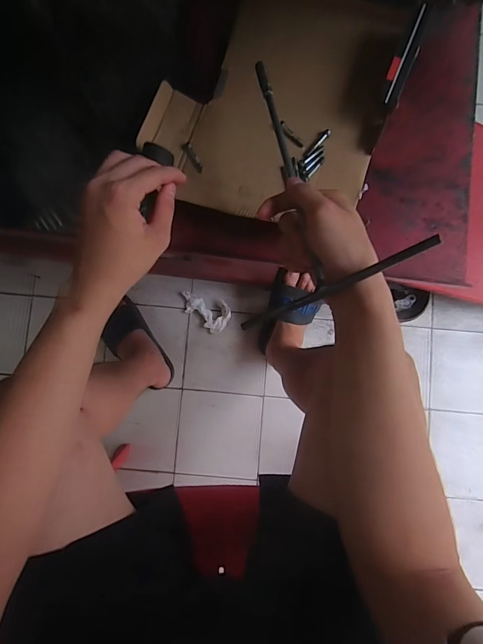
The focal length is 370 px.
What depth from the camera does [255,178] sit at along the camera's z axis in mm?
450

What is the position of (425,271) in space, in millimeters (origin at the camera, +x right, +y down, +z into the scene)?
(227, -63, 464)

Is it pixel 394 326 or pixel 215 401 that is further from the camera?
pixel 215 401

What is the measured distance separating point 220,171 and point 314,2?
0.714 ft

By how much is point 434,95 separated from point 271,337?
503 mm

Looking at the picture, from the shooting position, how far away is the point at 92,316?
313mm

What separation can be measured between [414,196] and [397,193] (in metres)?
0.021

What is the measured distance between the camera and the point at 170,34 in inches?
18.25

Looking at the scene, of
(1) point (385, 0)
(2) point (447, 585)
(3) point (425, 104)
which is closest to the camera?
(2) point (447, 585)

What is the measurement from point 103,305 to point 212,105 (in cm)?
29.8

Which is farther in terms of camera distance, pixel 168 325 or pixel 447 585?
pixel 168 325

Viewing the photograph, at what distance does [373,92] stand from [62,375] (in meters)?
0.464

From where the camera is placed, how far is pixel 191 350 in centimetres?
88.7

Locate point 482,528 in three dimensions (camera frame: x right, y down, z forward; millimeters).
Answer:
(545, 468, 848)

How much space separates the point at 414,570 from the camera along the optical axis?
279mm

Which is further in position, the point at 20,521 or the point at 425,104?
the point at 425,104

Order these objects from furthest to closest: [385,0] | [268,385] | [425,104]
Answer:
[268,385] → [425,104] → [385,0]

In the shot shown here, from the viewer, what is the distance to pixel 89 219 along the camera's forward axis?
0.309 metres

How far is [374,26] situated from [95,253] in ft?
1.344

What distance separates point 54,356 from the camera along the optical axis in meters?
0.301

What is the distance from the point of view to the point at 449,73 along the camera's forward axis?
0.464m

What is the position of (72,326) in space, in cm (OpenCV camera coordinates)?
(-14.2, 0.4, 30.3)

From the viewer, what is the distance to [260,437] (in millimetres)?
865
